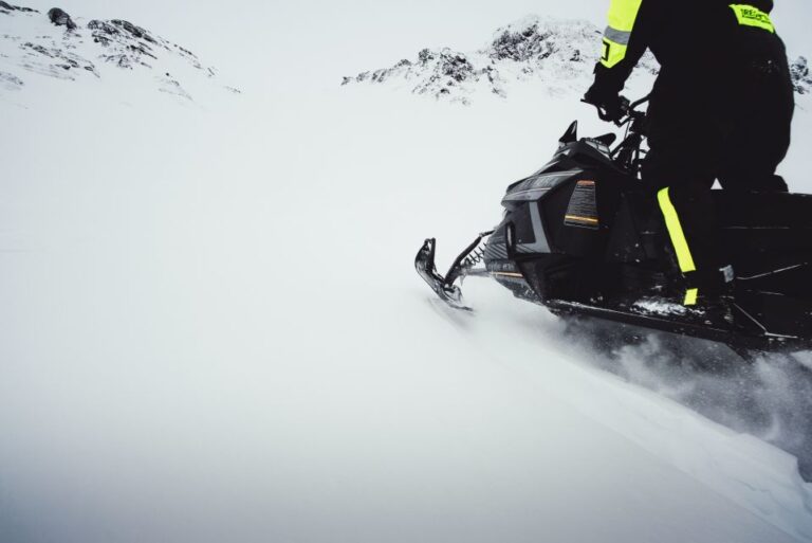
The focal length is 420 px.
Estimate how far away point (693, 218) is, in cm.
131.5
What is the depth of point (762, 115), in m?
1.348
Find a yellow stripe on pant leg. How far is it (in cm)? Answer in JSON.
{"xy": [678, 241], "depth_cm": 134.0}
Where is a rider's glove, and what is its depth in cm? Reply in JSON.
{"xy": [608, 105], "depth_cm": 163.8}
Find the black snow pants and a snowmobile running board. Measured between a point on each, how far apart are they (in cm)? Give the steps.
Black snow pants: at (716, 148), depth: about 131.4 cm
Snowmobile running board: at (685, 329), depth: about 135.8 cm
Gap across the image: about 58.0 cm
Depth gap = 135.8 - 131.4 = 4.4 cm
Straight-line distance = sqrt(gap across the image^2 + depth gap^2) = sqrt(58.0^2 + 4.4^2) = 58.2 cm
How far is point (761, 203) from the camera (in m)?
1.276
